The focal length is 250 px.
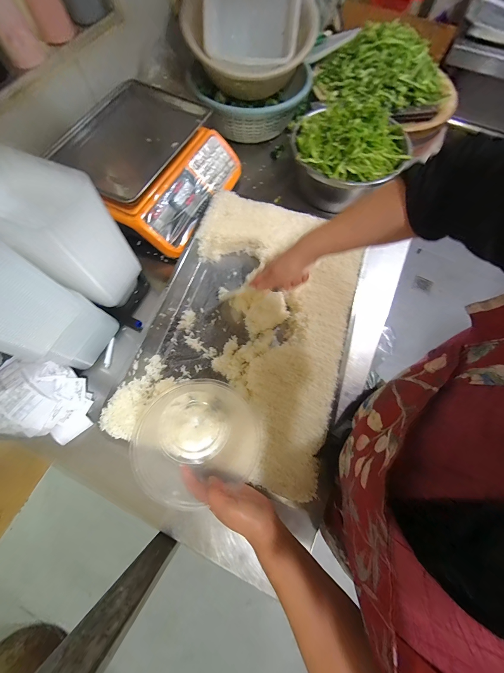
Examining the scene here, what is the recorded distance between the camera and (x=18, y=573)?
108.6 centimetres

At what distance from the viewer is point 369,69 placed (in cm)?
69.4

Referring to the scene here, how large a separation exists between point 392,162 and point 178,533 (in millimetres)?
871

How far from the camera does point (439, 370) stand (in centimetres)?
21.9

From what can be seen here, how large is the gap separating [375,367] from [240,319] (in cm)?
75.5

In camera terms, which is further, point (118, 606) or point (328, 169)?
point (328, 169)

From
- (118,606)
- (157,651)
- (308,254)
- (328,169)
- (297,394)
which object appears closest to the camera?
(118,606)

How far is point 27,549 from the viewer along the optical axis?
1104 millimetres

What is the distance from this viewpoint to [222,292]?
0.578 meters

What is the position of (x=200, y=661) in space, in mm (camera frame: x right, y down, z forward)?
(-256, 1602, 1259)

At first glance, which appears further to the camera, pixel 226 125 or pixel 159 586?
pixel 159 586

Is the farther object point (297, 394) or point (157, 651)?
point (157, 651)

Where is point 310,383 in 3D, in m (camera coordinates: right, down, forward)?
(0.107, 0.086, 0.466)

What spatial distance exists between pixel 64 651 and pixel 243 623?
179.2 cm

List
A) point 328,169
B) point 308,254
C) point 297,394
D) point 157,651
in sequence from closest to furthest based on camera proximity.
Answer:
point 308,254 → point 297,394 → point 328,169 → point 157,651

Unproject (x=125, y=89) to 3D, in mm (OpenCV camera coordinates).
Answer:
(-309, -601, 619)

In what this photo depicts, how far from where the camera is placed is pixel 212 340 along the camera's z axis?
54.8 cm

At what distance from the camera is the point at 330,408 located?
45.1cm

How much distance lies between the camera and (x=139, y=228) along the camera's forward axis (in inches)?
21.63

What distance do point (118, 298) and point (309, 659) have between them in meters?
0.588

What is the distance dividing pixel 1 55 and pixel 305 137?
1.924 ft

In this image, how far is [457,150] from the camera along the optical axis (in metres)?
0.258

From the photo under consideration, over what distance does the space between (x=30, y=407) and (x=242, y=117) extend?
2.619ft
